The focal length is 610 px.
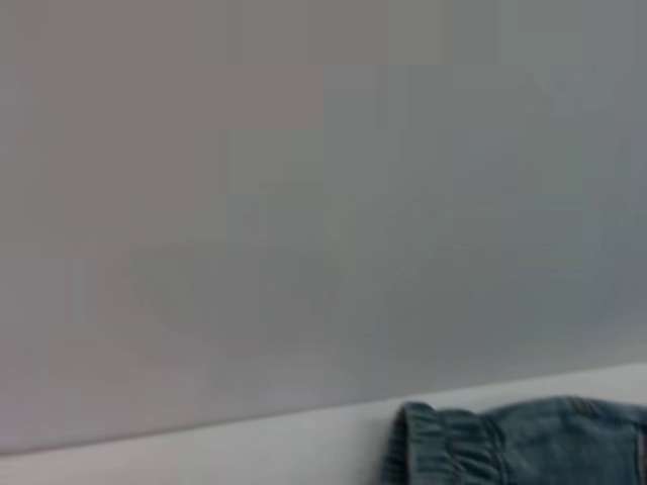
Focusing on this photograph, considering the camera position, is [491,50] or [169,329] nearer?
[491,50]

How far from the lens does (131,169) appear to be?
20.3 cm

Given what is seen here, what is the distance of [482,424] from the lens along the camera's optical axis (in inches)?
12.50

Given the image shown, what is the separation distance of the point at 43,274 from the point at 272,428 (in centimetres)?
13.7

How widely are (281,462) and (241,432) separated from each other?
2.5 cm

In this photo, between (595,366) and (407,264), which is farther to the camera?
(595,366)

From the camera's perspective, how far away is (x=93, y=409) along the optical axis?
270mm

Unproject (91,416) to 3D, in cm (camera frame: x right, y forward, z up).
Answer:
(-9.9, 27.3, -7.5)

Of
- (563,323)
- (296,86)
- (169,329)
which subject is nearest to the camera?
(296,86)

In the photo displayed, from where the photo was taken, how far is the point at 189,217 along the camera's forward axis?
22.1 centimetres

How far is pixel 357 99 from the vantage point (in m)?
0.211

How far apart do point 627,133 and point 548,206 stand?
4.2cm

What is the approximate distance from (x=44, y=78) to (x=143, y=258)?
0.238ft

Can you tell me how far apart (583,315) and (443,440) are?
0.326 ft

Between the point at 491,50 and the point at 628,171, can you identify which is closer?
the point at 491,50

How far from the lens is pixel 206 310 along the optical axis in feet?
0.824

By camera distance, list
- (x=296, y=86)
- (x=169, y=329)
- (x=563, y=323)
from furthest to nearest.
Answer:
(x=563, y=323), (x=169, y=329), (x=296, y=86)

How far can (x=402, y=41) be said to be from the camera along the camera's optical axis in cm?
20.3

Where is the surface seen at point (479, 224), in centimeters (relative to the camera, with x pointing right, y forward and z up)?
(6.9, 26.4, 0.9)

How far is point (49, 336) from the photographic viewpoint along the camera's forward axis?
238 millimetres

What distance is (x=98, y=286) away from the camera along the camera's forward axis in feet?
0.752

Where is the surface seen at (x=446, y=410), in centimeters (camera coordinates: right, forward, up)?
(6.7, 32.2, -8.6)

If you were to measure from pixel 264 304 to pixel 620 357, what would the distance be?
0.226 m
